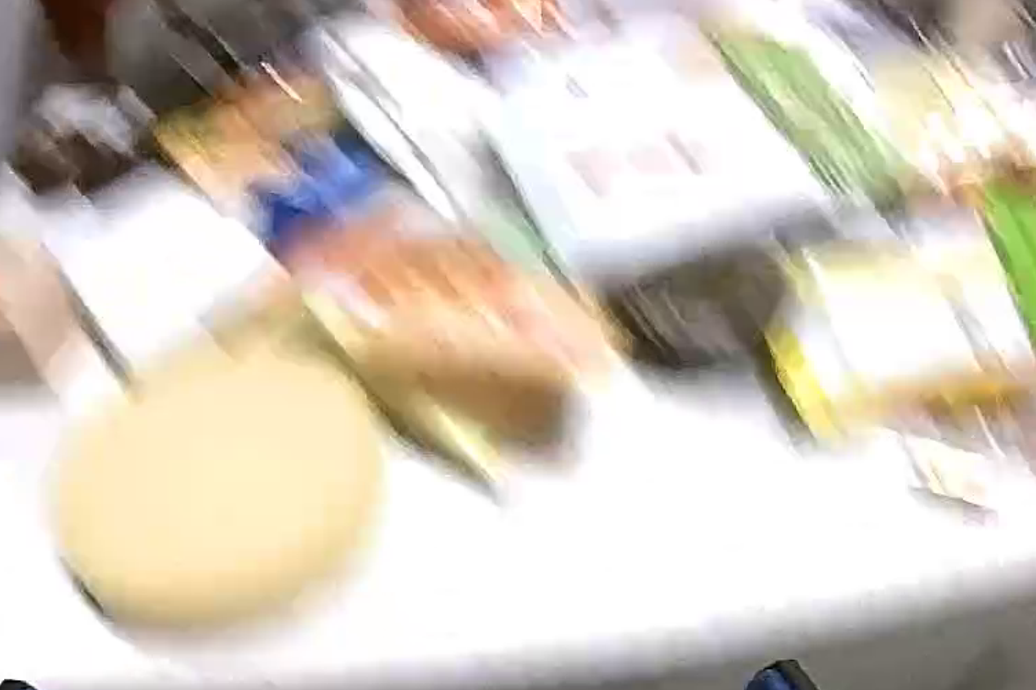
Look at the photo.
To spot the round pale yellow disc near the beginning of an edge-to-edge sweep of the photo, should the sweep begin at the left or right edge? left
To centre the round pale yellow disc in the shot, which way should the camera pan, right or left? left
